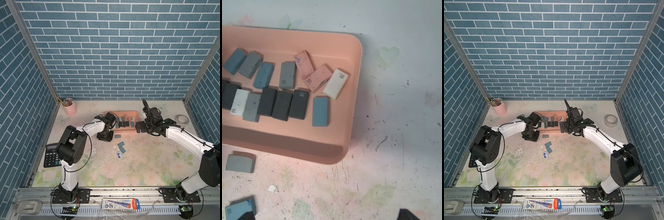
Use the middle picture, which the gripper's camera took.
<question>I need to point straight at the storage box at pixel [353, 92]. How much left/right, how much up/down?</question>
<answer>right by 48 millimeters / up by 36 millimeters</answer>
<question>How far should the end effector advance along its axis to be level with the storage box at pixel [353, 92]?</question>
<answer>roughly 173 millimeters</answer>
